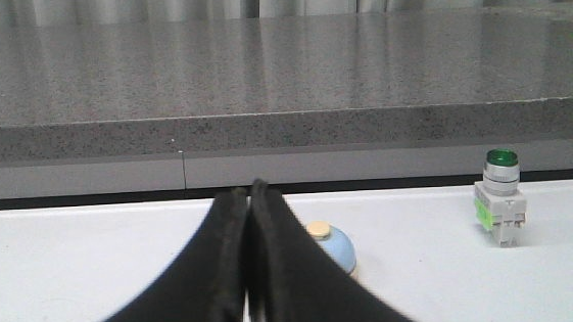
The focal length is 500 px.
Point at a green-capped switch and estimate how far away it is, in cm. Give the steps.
Position in the image: (500, 211)
Edges: (500, 149), (500, 244)
Span in pixels = 244 - 149 = 95 px
Physical span ≈ 8.4 cm
Depth = focal length * physical span / span in pixels = 500 * 8.4 / 95 = 44.2 cm
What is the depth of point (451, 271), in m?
0.415
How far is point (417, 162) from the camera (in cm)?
54.1
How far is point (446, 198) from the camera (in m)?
0.526
